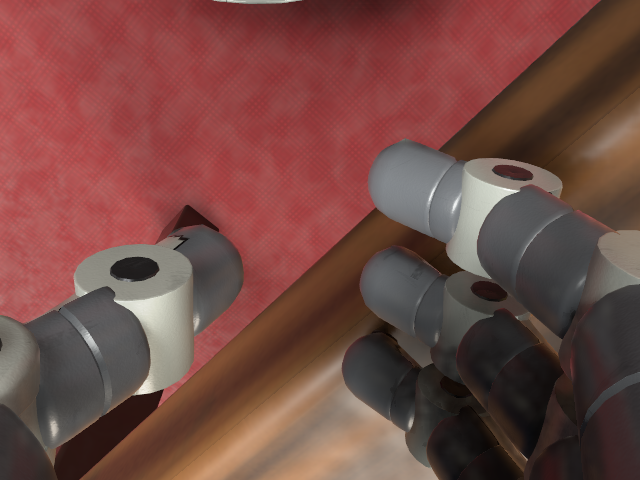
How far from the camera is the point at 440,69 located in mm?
827

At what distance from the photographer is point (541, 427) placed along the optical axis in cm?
10.9

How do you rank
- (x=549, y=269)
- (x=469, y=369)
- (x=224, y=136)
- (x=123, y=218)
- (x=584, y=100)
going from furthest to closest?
(x=123, y=218)
(x=224, y=136)
(x=584, y=100)
(x=469, y=369)
(x=549, y=269)

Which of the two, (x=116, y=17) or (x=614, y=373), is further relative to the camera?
(x=116, y=17)

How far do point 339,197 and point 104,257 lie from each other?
2.608ft

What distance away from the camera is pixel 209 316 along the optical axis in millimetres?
140

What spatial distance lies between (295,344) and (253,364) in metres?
0.028

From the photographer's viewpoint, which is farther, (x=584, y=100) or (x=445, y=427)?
(x=584, y=100)

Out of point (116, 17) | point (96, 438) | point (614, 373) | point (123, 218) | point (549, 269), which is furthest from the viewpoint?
point (123, 218)

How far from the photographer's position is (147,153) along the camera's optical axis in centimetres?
88.4

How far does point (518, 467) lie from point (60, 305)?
0.350 ft

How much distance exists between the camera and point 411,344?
18.5 centimetres

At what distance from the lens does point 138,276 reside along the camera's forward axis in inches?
4.91

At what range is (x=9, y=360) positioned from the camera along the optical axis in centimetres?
9.5

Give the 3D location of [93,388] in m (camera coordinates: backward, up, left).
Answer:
(-0.108, -0.028, 0.043)

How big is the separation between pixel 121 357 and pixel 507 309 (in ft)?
0.280

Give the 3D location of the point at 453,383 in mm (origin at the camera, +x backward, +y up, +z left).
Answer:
(-152, -39, -36)

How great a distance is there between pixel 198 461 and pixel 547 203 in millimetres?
167

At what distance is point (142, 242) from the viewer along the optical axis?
955 millimetres

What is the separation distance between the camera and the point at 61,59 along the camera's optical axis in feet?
2.685

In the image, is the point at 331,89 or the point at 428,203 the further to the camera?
the point at 331,89

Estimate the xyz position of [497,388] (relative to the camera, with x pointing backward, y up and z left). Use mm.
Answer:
(-118, -31, -37)

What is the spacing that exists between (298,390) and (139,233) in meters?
0.809
